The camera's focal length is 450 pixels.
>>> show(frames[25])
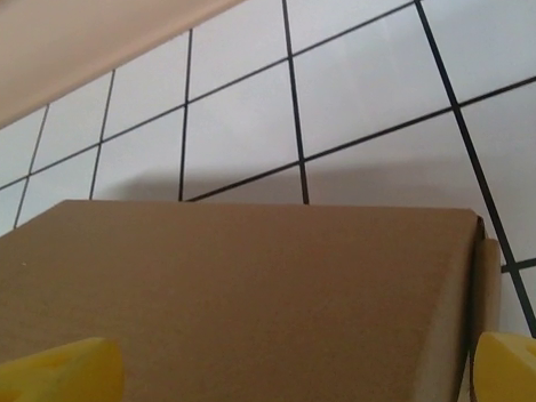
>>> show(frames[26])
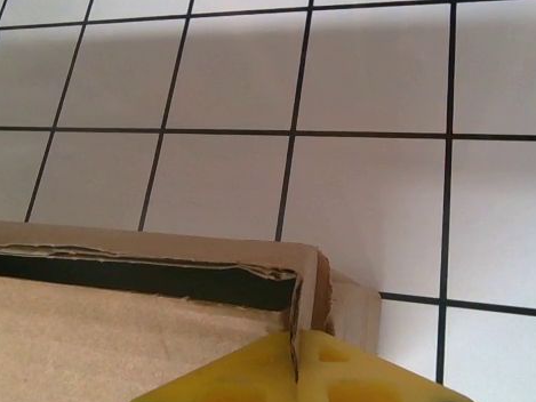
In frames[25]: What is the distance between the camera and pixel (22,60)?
50.6 centimeters.
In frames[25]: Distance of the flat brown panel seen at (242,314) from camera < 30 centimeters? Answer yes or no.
Yes.
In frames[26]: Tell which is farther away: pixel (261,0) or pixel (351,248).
Pixel (261,0).
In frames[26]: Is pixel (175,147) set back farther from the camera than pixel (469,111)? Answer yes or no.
Yes.
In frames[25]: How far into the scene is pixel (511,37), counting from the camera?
25.9 centimeters.
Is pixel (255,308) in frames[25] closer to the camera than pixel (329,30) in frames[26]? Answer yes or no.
Yes.
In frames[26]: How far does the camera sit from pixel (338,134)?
29.4 centimeters.
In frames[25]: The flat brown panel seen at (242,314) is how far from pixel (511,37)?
22.8 centimeters.
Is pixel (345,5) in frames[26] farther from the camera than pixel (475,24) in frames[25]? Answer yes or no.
Yes.
